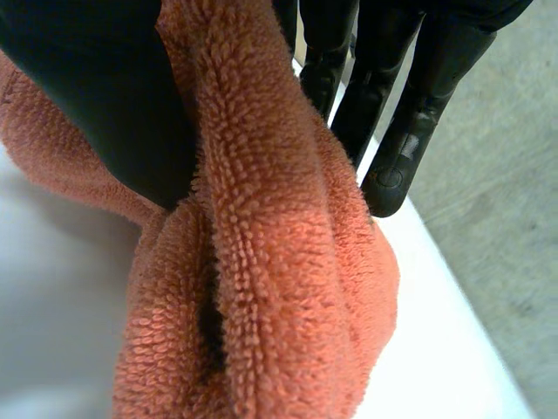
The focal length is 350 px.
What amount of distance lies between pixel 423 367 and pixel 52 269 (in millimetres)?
308

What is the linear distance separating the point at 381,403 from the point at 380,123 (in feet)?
2.153

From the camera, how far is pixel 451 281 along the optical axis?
59.0cm

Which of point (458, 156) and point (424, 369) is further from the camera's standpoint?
point (458, 156)

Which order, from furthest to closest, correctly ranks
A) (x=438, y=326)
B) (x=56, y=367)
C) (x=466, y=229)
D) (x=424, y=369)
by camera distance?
(x=466, y=229) → (x=438, y=326) → (x=424, y=369) → (x=56, y=367)

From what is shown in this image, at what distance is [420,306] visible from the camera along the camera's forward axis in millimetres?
392

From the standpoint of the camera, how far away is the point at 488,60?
657 mm

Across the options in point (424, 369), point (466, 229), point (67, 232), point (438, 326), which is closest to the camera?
point (67, 232)

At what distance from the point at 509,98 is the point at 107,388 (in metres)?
0.750

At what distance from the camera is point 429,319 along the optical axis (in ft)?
1.277

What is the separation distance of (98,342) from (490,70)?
2.545 feet

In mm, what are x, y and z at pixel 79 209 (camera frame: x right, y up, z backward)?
(-83, -1, -145)

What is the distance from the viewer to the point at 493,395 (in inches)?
16.69

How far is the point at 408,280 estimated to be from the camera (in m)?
0.407

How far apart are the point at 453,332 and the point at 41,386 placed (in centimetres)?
46.0

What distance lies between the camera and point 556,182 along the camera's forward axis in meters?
0.561

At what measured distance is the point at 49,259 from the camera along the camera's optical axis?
127 millimetres

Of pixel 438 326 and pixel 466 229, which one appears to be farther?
pixel 466 229

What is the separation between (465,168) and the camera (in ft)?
2.145

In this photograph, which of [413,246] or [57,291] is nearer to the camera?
[57,291]

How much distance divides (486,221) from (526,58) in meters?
0.305

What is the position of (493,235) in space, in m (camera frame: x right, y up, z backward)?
(0.387, -0.051, -0.605)

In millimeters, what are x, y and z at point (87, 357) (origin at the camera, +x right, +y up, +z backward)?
(-66, -52, -118)
